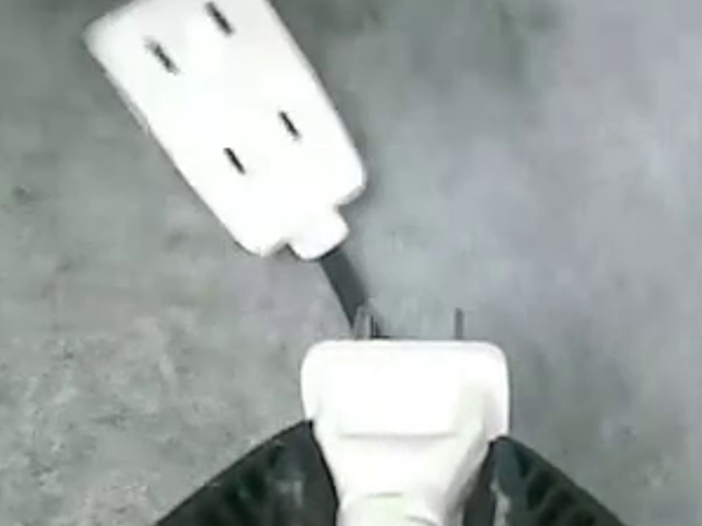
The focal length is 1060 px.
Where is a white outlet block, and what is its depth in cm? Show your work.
Pixel: (228, 97)
Edges: (173, 163), (311, 67)
Size in the image = √((311 - 173)² + (163 - 67)²) = 168 px
Real size ≈ 3.1 cm
Depth = focal length · real size / size in the image = 1060 · 3.1 / 168 = 19.6 cm
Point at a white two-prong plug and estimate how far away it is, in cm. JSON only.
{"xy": [402, 405], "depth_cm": 12.1}
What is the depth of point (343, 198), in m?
0.22
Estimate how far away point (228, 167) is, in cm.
19.5
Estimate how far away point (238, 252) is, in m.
0.22
